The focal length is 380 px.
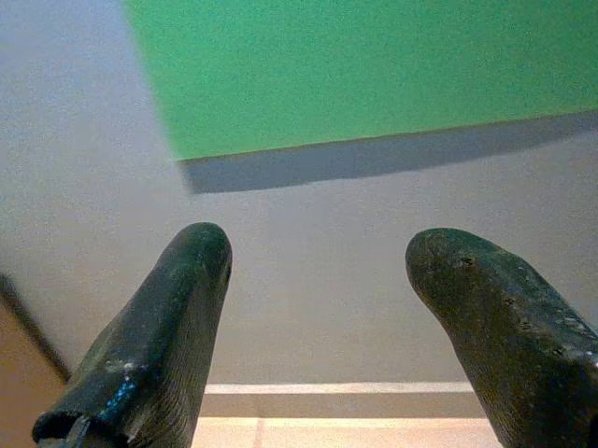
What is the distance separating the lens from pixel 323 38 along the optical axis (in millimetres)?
390

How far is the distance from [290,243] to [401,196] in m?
0.172

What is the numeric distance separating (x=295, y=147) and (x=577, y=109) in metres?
0.304

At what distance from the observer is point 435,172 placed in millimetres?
459

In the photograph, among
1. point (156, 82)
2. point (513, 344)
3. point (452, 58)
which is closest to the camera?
point (513, 344)

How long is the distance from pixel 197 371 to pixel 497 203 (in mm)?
480

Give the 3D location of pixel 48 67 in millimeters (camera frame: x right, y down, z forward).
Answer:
(-311, -189, 468)

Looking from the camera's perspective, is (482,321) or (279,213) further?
(279,213)

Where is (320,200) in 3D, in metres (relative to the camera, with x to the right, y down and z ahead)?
(0.029, -0.026, 0.505)

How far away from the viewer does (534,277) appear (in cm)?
7.0

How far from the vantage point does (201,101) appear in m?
0.446

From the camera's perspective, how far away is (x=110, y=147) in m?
0.513

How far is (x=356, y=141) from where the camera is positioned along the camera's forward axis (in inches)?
17.75

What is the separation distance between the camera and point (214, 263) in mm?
86

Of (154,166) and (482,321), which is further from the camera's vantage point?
(154,166)

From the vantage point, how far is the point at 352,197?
49.6cm

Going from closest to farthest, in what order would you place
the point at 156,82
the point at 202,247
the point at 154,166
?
the point at 202,247 → the point at 156,82 → the point at 154,166

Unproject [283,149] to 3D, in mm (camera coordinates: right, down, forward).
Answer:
(-20, -87, 471)

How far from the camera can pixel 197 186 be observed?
523mm

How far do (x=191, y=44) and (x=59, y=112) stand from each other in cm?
22.3

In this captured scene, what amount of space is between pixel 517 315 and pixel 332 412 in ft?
2.679

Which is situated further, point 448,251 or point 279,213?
point 279,213

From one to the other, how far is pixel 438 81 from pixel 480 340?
379 millimetres
